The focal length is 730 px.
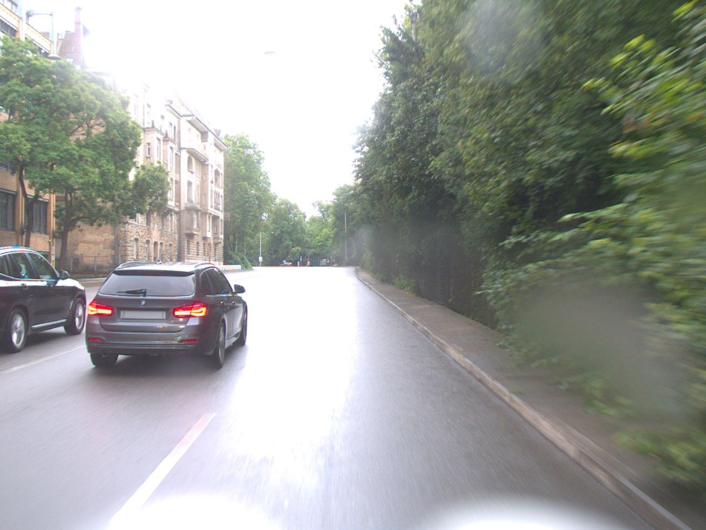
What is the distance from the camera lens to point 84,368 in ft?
29.1

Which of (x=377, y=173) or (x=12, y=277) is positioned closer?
(x=12, y=277)

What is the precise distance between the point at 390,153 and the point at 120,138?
31.0 meters

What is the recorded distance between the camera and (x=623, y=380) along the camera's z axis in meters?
7.05

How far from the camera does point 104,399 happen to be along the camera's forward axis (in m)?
8.01

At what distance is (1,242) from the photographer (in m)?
53.6

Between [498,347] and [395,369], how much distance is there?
204 cm

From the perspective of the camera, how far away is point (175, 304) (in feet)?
29.3

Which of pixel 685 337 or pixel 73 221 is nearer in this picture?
pixel 685 337

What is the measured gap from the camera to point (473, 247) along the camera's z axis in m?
14.3

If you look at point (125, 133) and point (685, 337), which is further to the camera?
point (125, 133)

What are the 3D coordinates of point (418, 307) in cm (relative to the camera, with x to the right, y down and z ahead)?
(189, 117, 2117)

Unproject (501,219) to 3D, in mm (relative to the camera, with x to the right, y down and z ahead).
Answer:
(2192, -639, 10793)

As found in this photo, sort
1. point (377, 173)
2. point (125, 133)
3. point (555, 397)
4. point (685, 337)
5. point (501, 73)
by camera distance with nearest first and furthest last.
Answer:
point (685, 337), point (555, 397), point (501, 73), point (377, 173), point (125, 133)

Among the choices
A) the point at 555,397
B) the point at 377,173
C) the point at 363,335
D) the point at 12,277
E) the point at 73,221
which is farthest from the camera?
the point at 73,221

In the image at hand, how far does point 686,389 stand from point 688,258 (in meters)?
0.67

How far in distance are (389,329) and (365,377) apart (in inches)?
253

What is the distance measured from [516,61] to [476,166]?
2.34 m

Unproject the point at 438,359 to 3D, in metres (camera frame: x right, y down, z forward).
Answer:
(1.32, 1.40, 11.35)

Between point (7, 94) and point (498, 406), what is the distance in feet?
146

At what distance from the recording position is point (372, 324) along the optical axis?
1743 cm

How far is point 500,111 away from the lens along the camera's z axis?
8.70m

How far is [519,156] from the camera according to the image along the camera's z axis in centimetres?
983
